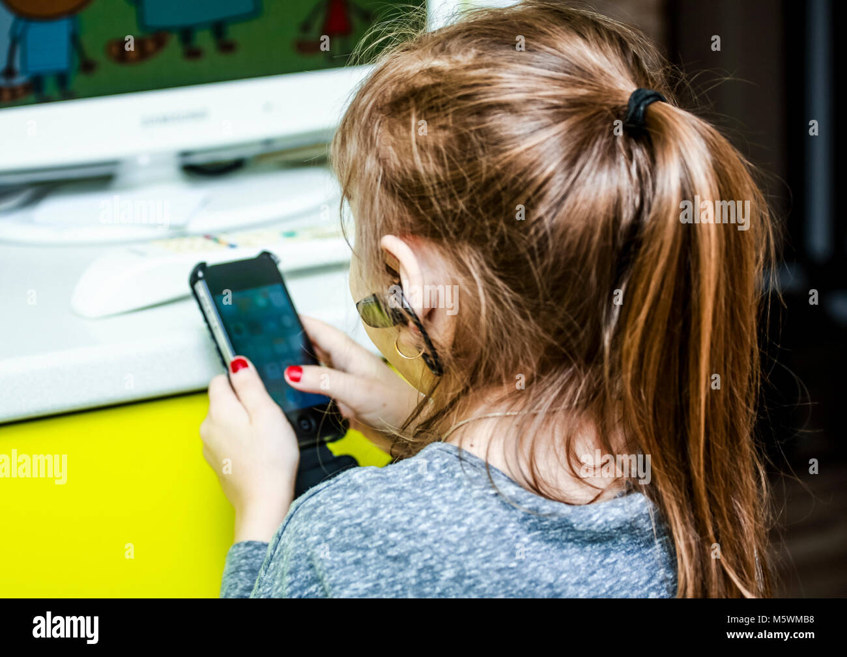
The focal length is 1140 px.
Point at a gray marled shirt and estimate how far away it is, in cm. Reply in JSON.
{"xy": [454, 538], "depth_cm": 54.7}
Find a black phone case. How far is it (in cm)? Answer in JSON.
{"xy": [303, 418], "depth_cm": 66.3}
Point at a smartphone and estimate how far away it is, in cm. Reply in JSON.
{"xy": [265, 336], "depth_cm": 66.7}
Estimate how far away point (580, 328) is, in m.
0.57
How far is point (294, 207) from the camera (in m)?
0.84
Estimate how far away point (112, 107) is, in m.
0.83
